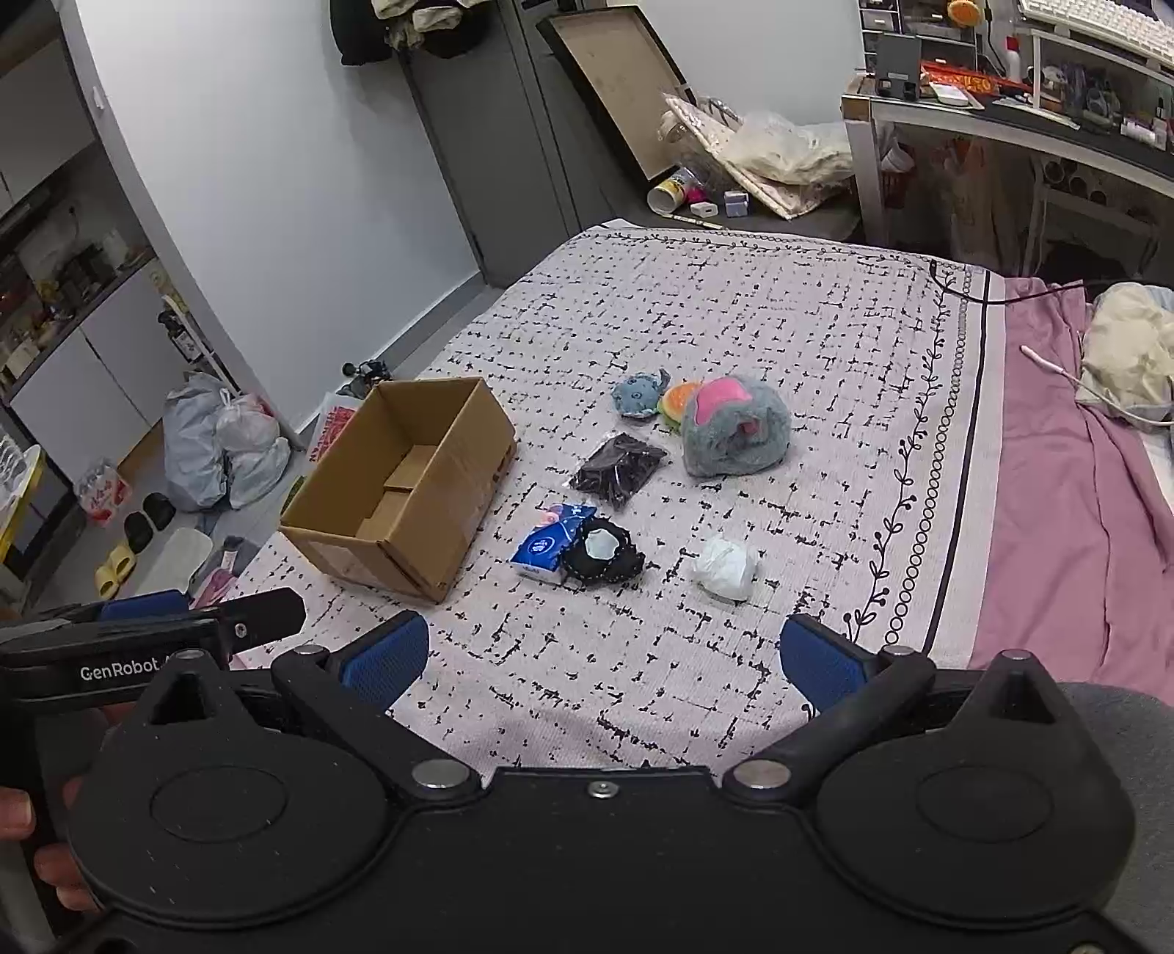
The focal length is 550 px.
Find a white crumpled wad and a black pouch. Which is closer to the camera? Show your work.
White crumpled wad: pixel (727, 569), depth ≈ 38.3 cm
Black pouch: pixel (604, 555), depth ≈ 42.2 cm
Depths: 38.3 < 42.2
Closer to the camera: white crumpled wad
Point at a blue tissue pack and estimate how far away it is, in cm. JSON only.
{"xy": [547, 547], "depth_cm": 44.5}
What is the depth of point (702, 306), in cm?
67.0
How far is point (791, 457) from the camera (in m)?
0.46
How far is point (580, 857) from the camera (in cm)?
4.4
